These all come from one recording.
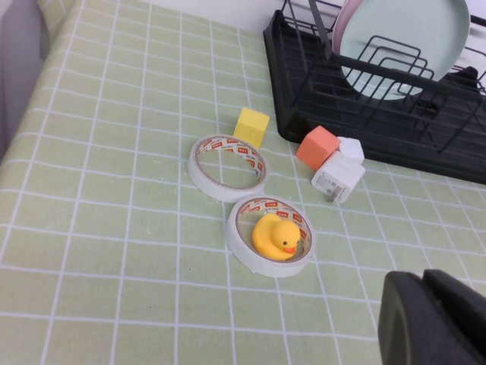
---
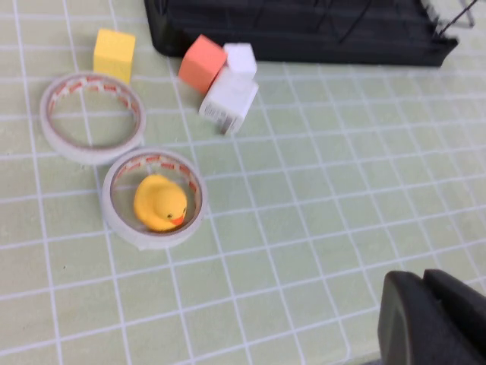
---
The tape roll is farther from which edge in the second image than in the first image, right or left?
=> Right.
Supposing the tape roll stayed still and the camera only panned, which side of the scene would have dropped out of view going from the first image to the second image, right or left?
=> Left.
